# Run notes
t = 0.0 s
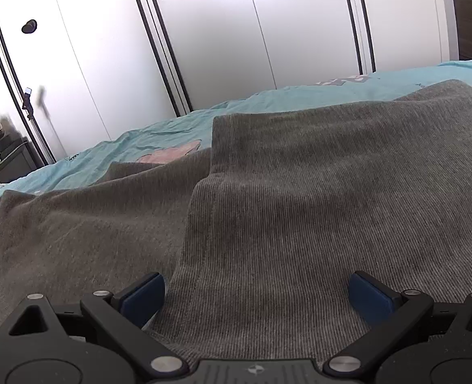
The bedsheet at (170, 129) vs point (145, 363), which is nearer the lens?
point (145, 363)
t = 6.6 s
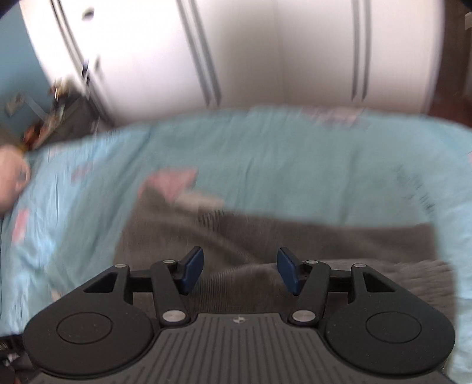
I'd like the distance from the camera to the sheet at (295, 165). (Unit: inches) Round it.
12 in
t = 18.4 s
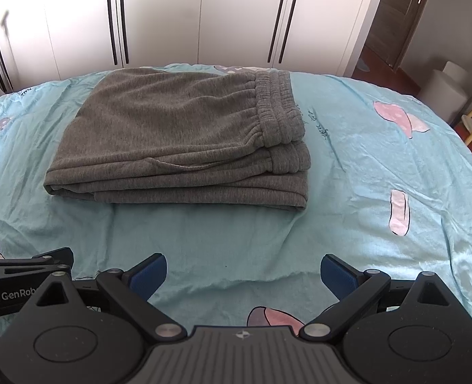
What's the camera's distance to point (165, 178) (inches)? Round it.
11 in
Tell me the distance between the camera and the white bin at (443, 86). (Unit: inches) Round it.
47 in
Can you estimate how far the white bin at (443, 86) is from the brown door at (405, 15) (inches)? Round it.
47 in
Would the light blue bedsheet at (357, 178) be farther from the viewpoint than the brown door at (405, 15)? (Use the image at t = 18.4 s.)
no
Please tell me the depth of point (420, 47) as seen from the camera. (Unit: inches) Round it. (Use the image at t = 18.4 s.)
64 in
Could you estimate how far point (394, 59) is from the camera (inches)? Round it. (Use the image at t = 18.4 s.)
80 in
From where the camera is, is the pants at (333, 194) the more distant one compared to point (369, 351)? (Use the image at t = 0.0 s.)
yes
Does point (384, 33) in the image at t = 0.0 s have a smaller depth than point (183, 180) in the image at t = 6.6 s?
no
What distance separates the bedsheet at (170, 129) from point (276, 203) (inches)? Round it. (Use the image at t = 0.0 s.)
16 in
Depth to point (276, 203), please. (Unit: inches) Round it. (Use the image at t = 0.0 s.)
7 in
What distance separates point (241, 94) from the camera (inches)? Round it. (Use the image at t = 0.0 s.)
53 in
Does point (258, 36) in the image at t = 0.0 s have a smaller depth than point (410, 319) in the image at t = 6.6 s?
no
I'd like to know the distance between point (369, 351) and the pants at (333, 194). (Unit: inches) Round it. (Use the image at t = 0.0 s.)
5 in
